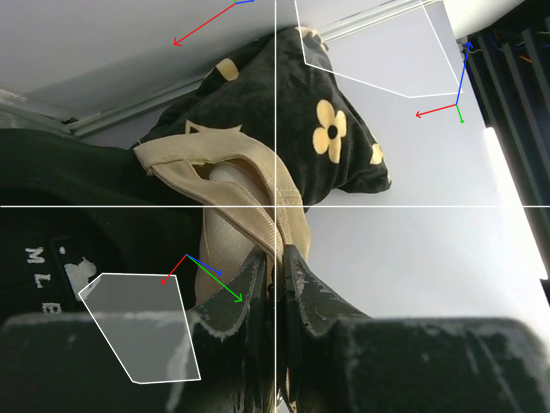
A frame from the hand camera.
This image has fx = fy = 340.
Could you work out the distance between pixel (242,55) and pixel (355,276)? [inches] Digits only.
21.8
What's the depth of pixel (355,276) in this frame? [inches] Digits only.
31.7
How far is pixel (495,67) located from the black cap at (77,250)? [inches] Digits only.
101.7
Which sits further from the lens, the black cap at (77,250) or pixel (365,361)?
black cap at (77,250)
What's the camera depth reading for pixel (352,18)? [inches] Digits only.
31.0
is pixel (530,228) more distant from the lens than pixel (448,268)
yes
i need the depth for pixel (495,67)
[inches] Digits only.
82.1
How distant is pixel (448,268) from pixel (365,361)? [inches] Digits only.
35.5
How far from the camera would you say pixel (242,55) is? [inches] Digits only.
27.1
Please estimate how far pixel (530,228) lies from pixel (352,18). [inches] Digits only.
93.5
